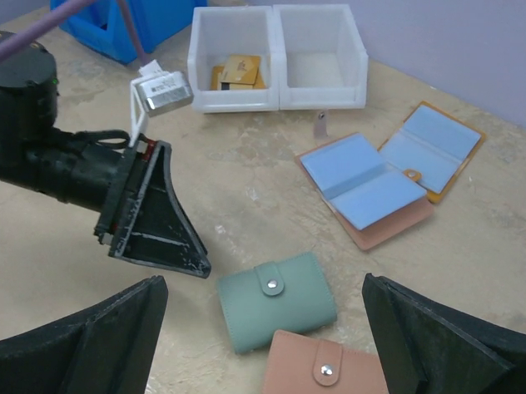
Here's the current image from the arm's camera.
Looking at the card holder at pixel 277,295, how wide is it? Answer in cm.
=> 6.6 cm.
What depth does the camera see the salmon-pink wallet at pixel 316,369 at? Answer in cm.
=> 31.1 cm.
Tell me how long the card holder at pixel 277,295 is, end to end. Answer in cm.
=> 10.5 cm.
What depth would a depth sensor at the camera report for the card holder at pixel 277,295? Answer in cm.
=> 34.9 cm.
